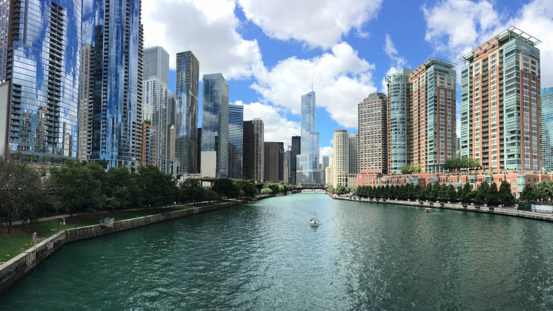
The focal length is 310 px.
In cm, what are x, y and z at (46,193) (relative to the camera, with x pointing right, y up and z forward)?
(-5465, -907, 7344)

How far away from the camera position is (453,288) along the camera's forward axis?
43.9 m

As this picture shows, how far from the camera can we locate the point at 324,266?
5481cm

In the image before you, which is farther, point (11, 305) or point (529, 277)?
point (529, 277)

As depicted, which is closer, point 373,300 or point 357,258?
point 373,300

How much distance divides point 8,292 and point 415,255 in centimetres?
6682

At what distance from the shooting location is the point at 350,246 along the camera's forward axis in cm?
7088

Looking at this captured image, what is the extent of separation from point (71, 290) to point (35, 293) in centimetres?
412

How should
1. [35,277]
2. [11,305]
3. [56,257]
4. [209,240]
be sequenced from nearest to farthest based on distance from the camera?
[11,305]
[35,277]
[56,257]
[209,240]

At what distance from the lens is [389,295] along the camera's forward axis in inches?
1629

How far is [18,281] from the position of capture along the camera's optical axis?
145 feet

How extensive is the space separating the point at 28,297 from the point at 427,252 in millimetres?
67837

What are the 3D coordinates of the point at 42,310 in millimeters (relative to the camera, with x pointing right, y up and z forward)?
(-27349, -18062, 36156)

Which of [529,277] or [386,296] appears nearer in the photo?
[386,296]

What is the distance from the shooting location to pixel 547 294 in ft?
137

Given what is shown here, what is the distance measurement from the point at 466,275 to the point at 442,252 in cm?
1574

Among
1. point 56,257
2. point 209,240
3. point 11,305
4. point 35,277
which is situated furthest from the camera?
point 209,240

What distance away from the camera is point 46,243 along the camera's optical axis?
57.8m

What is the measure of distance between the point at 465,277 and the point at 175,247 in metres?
55.6

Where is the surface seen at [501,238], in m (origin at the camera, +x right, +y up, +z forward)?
(56.47, -20.86, 77.69)

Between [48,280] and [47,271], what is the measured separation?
17.1 ft

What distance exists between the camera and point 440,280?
154 ft

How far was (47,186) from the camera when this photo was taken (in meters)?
70.7
